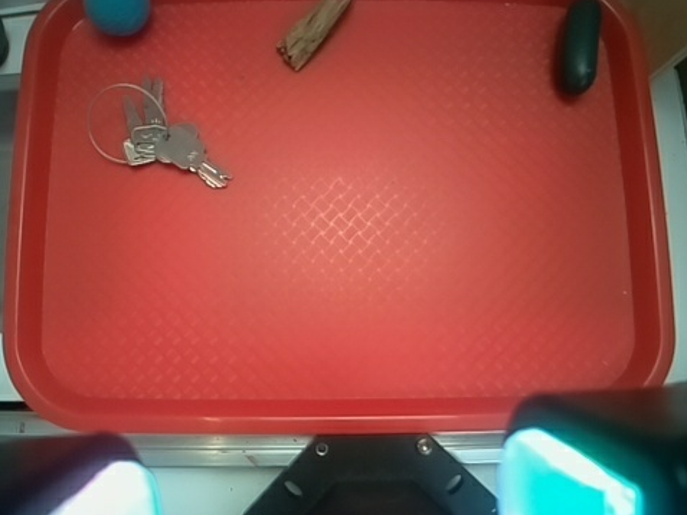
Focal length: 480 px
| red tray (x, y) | [357, 320] |
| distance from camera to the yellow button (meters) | Yellow button not found. |
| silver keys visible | Yes. |
